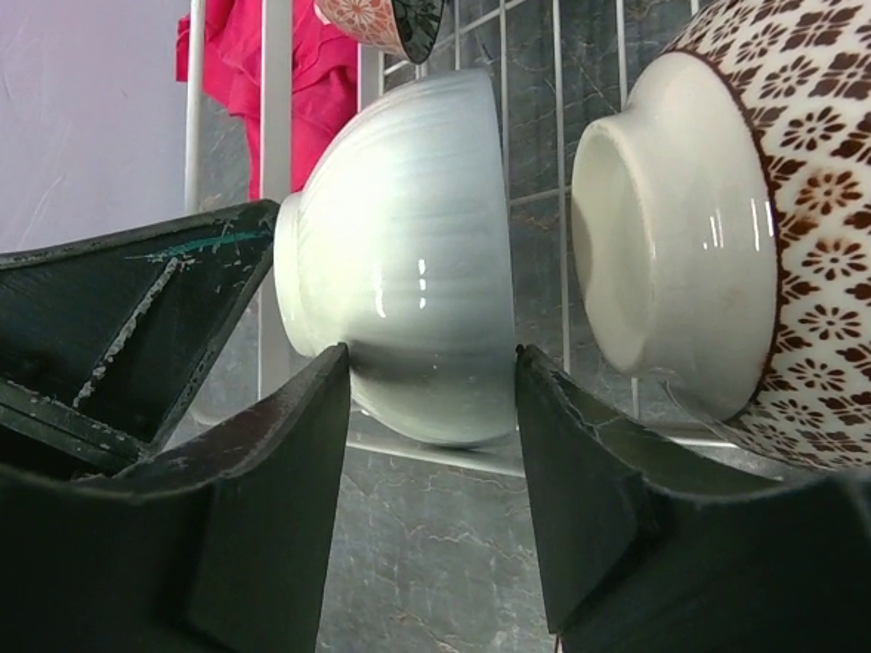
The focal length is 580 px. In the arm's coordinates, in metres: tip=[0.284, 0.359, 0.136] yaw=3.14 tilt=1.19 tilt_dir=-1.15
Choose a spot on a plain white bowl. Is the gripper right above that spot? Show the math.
Plain white bowl: pixel (395, 257)
Going straight down, the gripper lands at: (431, 365)
Gap right in the picture ≈ 0.007 m, ignoring height (the point only appears left of the landing spot because of the viewpoint)
Gap up in the picture ≈ 0.025 m
Picture right, in the arm's axes = (cos(yaw), sin(yaw)) = (cos(3.14), sin(3.14)) = (-1.000, 0.002)
Picture up, in the arm's axes = (-sin(yaw), cos(yaw)) = (-0.002, -1.000)
Move = gap right · picture right + gap up · picture up = 0.007 · (-1.000, 0.002) + 0.025 · (-0.002, -1.000) = (-0.007, -0.025) m
Goal = tip + move = (0.284, 0.359) + (-0.007, -0.025) = (0.277, 0.334) m
Distance to move = √((-0.007)² + (-0.025)²) = 0.026 m
Lined up (within 0.02 m)? 0.026 ≥ 0.02, so no
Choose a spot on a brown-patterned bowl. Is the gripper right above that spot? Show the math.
Brown-patterned bowl: pixel (796, 368)
Going straight down, the gripper lands at: (431, 365)
Gap right in the picture ≈ 0.083 m
Gap up in the picture ≈ -0.002 m
Picture right, in the arm's axes = (cos(yaw), sin(yaw)) = (cos(3.14), sin(3.14)) = (-1.000, 0.002)
Picture up, in the arm's axes = (-sin(yaw), cos(yaw)) = (-0.002, -1.000)
Move = gap right · picture right + gap up · picture up = 0.083 · (-1.000, 0.002) + (-0.002) · (-0.002, -1.000) = (-0.083, 0.002) m
Goal = tip + move = (0.284, 0.359) + (-0.083, 0.002) = (0.201, 0.361) m
Distance to move = √((-0.083)² + 0.002²) = 0.083 m
Lined up (within 0.02 m)? 0.083 ≥ 0.02, so no
